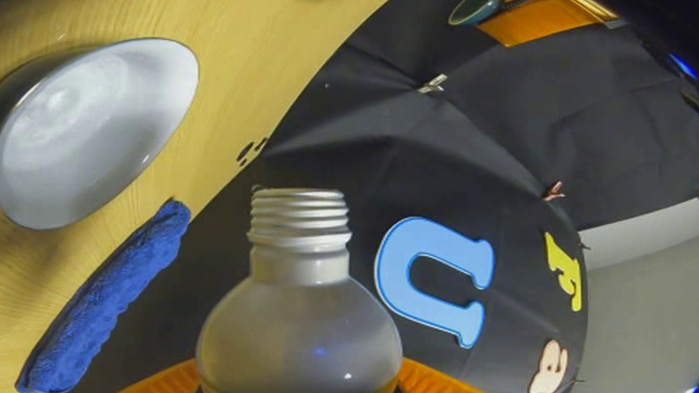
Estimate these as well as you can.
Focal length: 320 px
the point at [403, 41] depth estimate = 0.595 metres
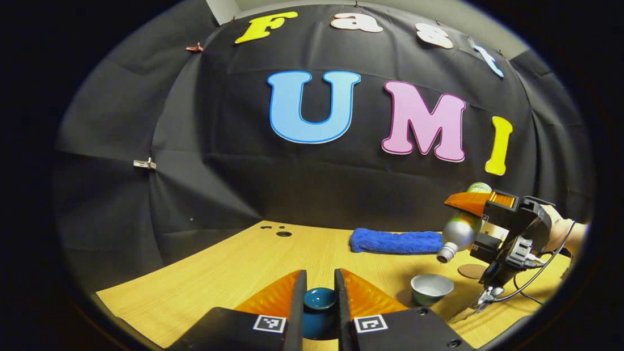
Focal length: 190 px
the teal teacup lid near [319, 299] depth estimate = 0.099 metres
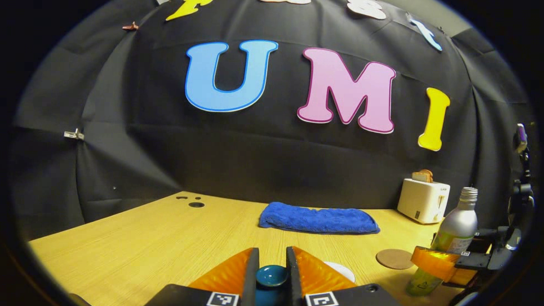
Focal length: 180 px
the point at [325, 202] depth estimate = 0.623 metres
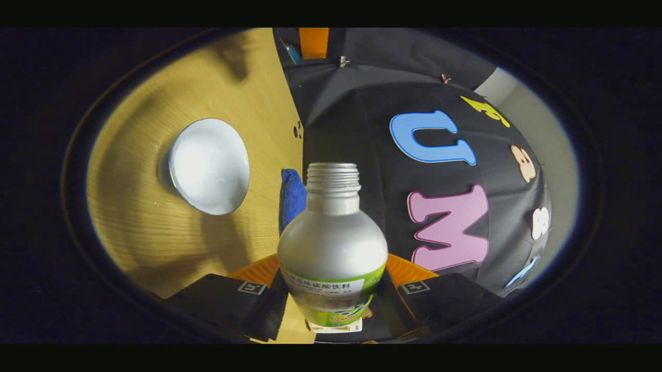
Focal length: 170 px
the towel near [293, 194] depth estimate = 0.385 metres
